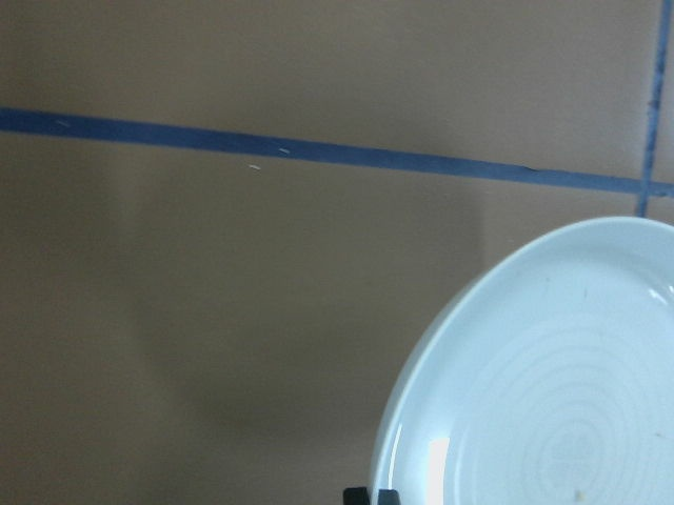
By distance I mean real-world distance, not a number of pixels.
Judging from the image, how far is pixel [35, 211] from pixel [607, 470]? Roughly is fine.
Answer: 260 mm
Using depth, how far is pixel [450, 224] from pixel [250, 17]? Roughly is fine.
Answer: 146 mm
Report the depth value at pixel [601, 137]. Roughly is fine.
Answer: 303 mm
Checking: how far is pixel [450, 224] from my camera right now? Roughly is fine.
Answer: 271 mm
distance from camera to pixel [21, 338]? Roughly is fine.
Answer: 206 mm
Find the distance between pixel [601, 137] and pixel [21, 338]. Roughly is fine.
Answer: 331 mm
